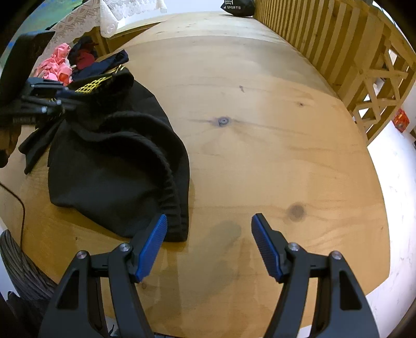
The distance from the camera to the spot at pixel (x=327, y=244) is 12.3 centimetres.
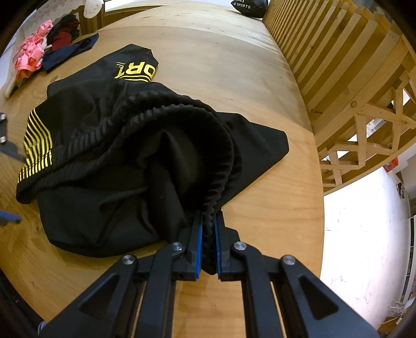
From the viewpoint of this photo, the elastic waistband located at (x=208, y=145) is 11.7 centimetres away.
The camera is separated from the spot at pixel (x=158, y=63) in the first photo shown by 29.2 centimetres.
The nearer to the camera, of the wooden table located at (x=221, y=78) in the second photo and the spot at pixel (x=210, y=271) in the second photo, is the spot at pixel (x=210, y=271) in the second photo.
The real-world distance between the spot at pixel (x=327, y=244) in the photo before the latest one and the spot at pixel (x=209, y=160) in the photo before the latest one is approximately 16.0 centimetres.
